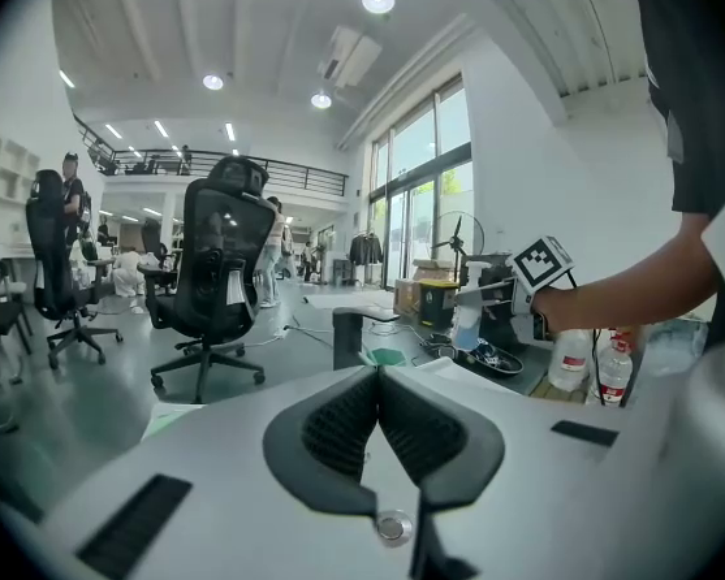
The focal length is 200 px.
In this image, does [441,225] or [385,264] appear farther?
[385,264]

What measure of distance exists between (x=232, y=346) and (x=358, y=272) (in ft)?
15.939

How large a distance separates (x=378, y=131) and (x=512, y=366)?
6.354 m

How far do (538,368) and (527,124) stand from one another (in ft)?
9.115

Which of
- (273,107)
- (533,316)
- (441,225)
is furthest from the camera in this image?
(273,107)

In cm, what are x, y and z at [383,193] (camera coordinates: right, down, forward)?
(55.0, -264.9, 496.4)

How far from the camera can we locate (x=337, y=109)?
4623 mm

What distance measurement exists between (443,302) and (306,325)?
158.1 centimetres

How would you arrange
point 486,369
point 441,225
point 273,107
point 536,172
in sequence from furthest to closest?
point 273,107
point 441,225
point 536,172
point 486,369

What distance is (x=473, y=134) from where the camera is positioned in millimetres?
2171

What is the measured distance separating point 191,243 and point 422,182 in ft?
13.661

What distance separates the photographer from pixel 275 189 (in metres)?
5.144

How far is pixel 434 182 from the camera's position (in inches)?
132.02

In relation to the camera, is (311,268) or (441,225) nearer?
(441,225)

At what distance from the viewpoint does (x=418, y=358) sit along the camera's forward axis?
5.195ft

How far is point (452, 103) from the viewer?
2.708 metres

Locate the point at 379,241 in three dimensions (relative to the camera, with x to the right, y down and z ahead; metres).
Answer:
(0.441, -1.289, 5.068)

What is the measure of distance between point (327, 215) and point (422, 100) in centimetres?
458.6

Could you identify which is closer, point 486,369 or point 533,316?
point 533,316

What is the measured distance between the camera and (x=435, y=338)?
1.860 metres

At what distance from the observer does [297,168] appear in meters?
5.423

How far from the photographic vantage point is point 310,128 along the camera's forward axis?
5179 mm

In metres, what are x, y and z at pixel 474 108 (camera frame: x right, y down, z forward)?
(1.707, -2.788, 2.029)
